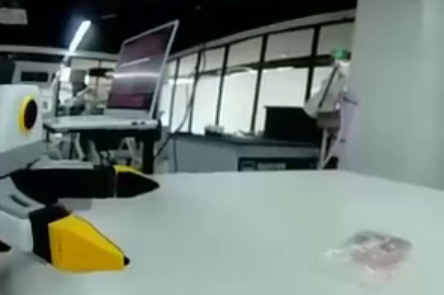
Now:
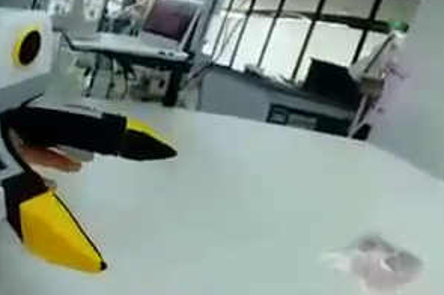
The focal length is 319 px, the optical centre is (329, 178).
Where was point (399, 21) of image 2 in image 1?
[341, 51]
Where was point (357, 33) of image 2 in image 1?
[304, 72]
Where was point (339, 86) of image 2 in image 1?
[298, 127]
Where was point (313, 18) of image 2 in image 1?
[259, 68]
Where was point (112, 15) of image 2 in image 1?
[65, 104]
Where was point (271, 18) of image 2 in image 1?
[218, 77]
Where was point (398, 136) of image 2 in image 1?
[365, 159]
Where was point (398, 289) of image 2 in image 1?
[393, 269]
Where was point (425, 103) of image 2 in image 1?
[383, 121]
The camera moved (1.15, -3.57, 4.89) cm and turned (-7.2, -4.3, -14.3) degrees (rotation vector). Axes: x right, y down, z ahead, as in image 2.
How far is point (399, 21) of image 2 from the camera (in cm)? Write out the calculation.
In image 1: (341, 51)
Lens distortion: too large to triangulate
Estimated depth ~ 363.1 cm
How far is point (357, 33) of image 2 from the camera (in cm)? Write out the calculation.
In image 1: (304, 72)
Lens distortion: too large to triangulate
Estimated depth ~ 400.9 cm
